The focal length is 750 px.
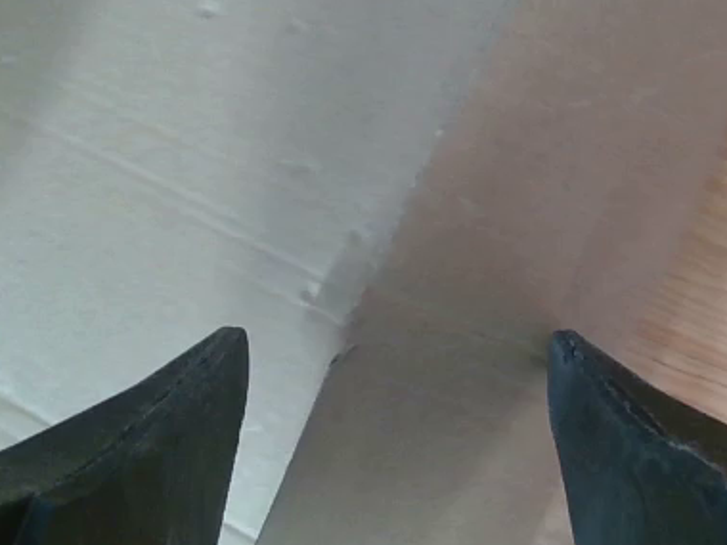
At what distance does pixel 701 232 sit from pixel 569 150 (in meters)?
0.04

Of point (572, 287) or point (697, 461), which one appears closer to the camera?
point (697, 461)

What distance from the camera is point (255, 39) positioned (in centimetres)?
19.4

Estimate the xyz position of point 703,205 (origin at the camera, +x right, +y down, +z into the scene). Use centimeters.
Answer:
(7.8, -1.5, 16.6)

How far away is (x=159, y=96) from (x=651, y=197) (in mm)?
135

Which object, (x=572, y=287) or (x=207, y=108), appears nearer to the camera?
(x=572, y=287)

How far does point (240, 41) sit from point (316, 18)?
0.076 feet

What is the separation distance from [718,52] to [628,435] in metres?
0.10

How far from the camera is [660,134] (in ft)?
0.54

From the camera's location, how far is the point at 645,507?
0.300 feet

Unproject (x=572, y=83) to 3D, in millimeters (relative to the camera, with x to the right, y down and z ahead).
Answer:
(47, -43, 164)

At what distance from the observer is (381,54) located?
183 mm

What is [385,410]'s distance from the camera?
6.76 inches

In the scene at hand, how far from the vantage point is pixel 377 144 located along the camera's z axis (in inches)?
7.50

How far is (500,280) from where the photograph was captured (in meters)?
0.17

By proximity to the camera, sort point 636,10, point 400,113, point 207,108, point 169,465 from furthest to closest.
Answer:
point 207,108
point 400,113
point 636,10
point 169,465

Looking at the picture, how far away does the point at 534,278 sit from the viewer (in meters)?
0.17

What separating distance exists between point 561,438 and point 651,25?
0.09 m

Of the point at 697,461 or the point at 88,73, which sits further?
the point at 88,73

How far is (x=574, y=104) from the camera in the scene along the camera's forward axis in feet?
0.54

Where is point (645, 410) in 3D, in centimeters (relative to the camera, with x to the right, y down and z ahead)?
(3.9, 1.9, 10.0)

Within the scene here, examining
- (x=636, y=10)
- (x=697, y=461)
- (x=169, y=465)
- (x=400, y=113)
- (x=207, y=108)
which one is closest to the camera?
(x=697, y=461)

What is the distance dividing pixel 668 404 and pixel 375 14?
12.0 centimetres
